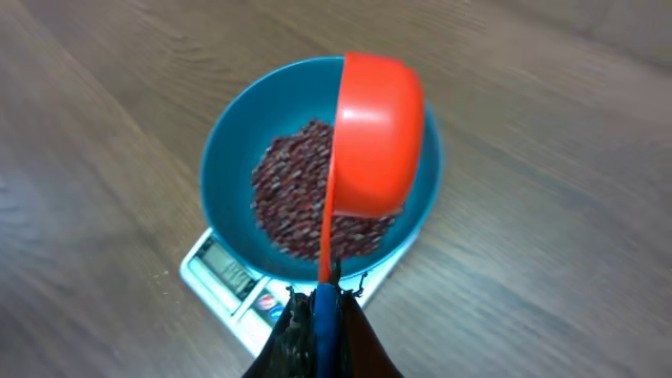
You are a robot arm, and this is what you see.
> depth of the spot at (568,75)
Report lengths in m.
0.335 meters.
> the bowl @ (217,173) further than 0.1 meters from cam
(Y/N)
Y.
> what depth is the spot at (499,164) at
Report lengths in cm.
31.4 centimeters.
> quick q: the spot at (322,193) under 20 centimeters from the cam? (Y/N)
N.
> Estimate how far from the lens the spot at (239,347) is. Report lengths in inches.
11.6 inches.
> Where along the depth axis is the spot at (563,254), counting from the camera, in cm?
27.7 centimeters.
